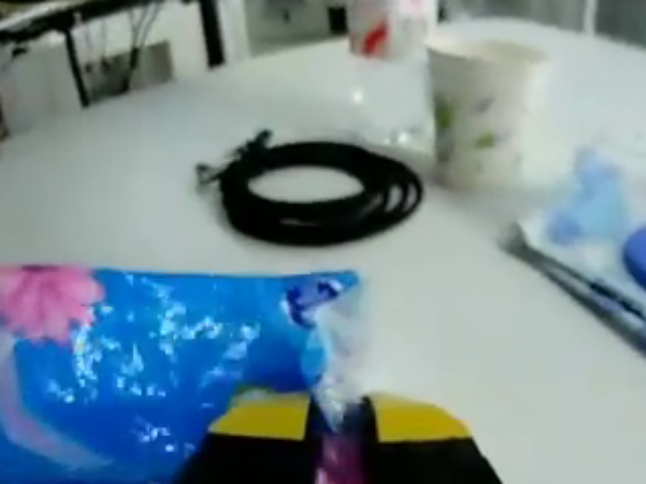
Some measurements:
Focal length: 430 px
Operator: depth from camera for pixel column 154, row 218
Round it. Write numbers in words.
Robot: twenty-four centimetres
Operator: depth from camera for pixel column 608, row 400
Round it. Write numbers in words.
Robot: twelve centimetres
Operator: depth from camera for pixel column 487, row 198
Round it. Write numbers in words.
Robot: twenty-three centimetres
Operator: depth from camera for pixel column 221, row 99
Round it. Write numbers in words.
Robot: forty-one centimetres
Operator: depth from camera for pixel column 644, row 327
Round it. Write numbers in words.
Robot: thirteen centimetres
Operator: depth from camera for pixel column 152, row 289
Round it. Write numbers in words.
Robot: eleven centimetres
